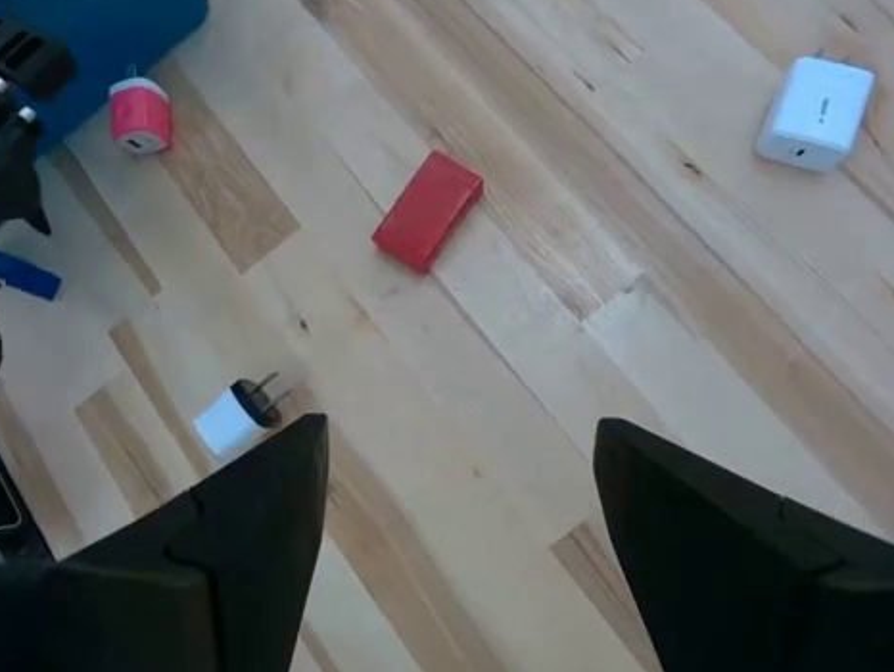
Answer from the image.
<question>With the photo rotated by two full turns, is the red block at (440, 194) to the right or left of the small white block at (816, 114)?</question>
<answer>left</answer>
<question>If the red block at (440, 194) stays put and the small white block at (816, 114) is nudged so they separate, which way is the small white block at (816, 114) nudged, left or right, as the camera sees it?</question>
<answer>right</answer>
